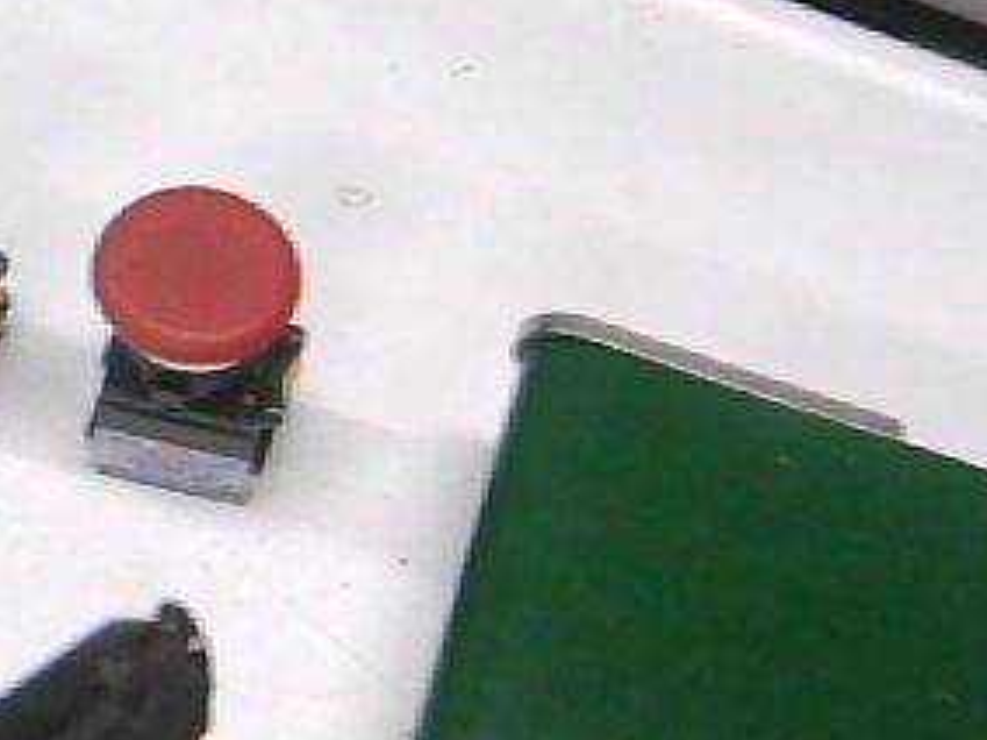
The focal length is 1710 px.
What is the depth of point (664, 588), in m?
0.33
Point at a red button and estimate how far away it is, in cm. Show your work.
Position in the image: (197, 274)
Opposite edges: (95, 275), (298, 275)
Size in the image = 298 - 95 = 203 px
Actual size: about 3.6 cm
Distance from the camera = focal length * actual size / size in the image = 1710 * 3.6 / 203 = 30.3 cm
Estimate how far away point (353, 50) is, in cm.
45.1
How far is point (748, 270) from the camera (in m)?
0.45
